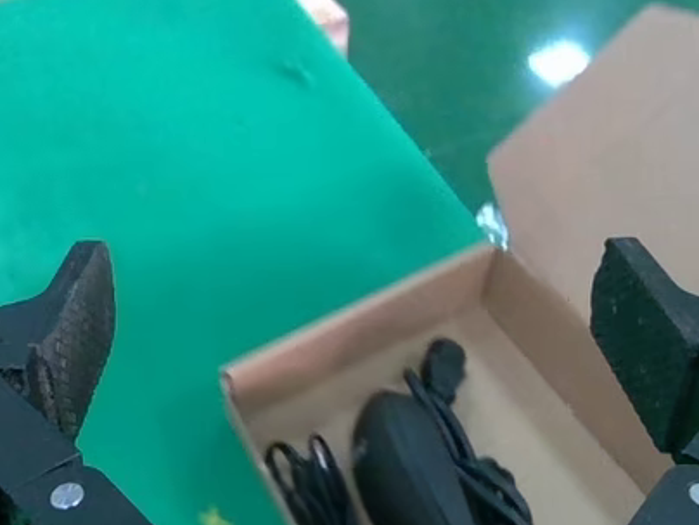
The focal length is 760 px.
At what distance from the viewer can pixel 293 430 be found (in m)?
0.42

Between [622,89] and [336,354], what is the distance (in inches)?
7.92

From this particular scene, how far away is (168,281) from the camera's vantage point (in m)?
0.48

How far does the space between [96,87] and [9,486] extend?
557 millimetres

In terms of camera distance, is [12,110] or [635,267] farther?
[12,110]

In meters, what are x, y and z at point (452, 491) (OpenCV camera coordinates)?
(0.046, 0.103, 0.349)

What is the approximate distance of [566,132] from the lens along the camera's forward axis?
14.90 inches

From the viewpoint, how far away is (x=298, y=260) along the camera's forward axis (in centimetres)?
50.1

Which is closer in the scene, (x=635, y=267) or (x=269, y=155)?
(x=635, y=267)

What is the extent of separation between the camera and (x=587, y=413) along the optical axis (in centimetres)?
42.7

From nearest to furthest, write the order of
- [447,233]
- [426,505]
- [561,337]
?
[426,505] → [561,337] → [447,233]

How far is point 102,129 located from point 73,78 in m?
0.07

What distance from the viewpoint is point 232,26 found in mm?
648

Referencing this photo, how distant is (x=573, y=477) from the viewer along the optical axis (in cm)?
41.5

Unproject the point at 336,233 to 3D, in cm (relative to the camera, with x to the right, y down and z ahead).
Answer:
(-1.0, -2.0, 51.8)

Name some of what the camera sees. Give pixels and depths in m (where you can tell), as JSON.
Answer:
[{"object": "cable", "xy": [488, 472]}, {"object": "mouse", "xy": [412, 480], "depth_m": 0.348}, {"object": "box", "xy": [350, 342], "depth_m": 0.422}]

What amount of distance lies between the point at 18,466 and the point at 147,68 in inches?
22.33

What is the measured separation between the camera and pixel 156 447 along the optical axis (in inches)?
16.12
